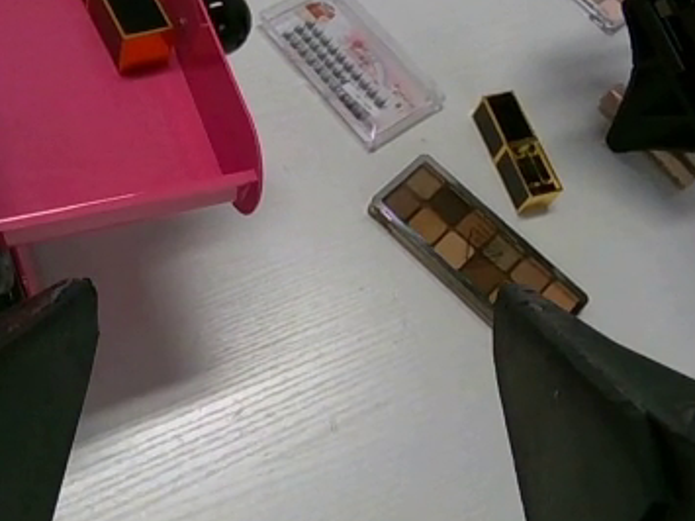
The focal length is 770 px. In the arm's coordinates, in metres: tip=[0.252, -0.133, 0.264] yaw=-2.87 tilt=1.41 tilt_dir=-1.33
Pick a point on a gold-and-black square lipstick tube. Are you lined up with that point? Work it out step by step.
Gold-and-black square lipstick tube: at (521, 161)
Where the gripper would land if it went straight down: (213, 509)
Offset right in the image ≈ 0.169 m
Offset up in the image ≈ 0.200 m
Image right, in the arm's axes = (cos(yaw), sin(yaw)) = (cos(-2.87), sin(-2.87)) = (-0.963, -0.268)
Image up, in the arm's axes = (-sin(yaw), cos(yaw)) = (0.268, -0.963)
Move = offset right * image right + offset up * image up = 0.169 * (-0.963, -0.268) + 0.200 * (0.268, -0.963) = (-0.109, -0.238) m
Goal = tip + move = (0.252, -0.133) + (-0.109, -0.238) = (0.143, -0.371) m
Distance to move = sqrt((-0.109)^2 + (-0.238)^2) = 0.262 m
Lined up (within 0.02 m)? 0.262 >= 0.02, so no
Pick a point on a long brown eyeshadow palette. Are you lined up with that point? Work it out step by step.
Long brown eyeshadow palette: at (474, 253)
Where the gripper would land if it went straight down: (213, 509)
Offset right in the image ≈ 0.140 m
Offset up in the image ≈ 0.144 m
Image right, in the arm's axes = (cos(yaw), sin(yaw)) = (cos(-2.87), sin(-2.87)) = (-0.963, -0.268)
Image up, in the arm's axes = (-sin(yaw), cos(yaw)) = (0.268, -0.963)
Move = offset right * image right + offset up * image up = 0.140 * (-0.963, -0.268) + 0.144 * (0.268, -0.963) = (-0.096, -0.176) m
Goal = tip + move = (0.252, -0.133) + (-0.096, -0.176) = (0.156, -0.309) m
Distance to move = sqrt((-0.096)^2 + (-0.176)^2) = 0.200 m
Lined up (within 0.02 m)? 0.200 >= 0.02, so no
